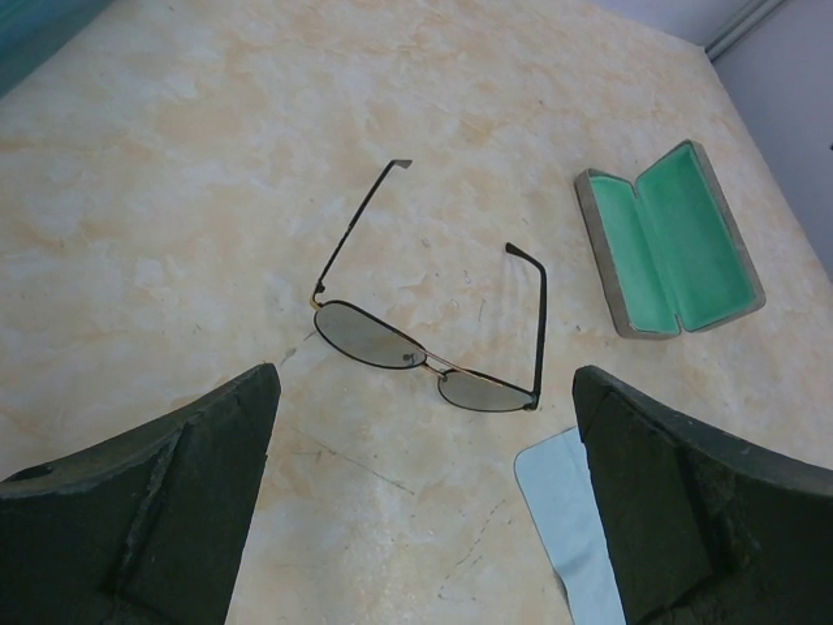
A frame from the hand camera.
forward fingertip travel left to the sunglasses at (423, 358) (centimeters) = 7
